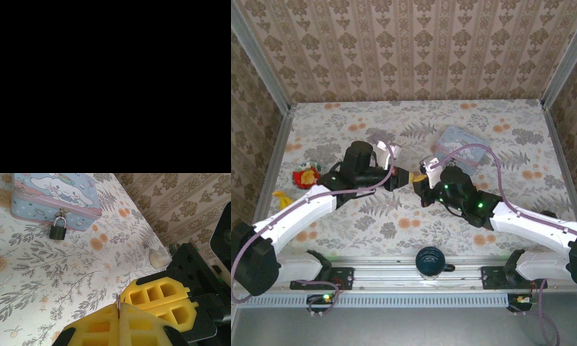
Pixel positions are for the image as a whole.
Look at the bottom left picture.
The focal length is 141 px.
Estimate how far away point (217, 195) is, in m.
0.515
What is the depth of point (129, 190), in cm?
68.3
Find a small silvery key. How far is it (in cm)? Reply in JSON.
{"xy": [118, 304], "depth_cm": 8.8}
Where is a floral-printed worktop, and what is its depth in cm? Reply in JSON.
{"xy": [32, 281], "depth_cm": 25.5}
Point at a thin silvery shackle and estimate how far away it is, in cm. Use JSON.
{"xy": [65, 221], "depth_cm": 30.5}
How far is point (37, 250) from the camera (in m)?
0.282
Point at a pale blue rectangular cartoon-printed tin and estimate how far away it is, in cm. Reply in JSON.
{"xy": [47, 193], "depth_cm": 26.0}
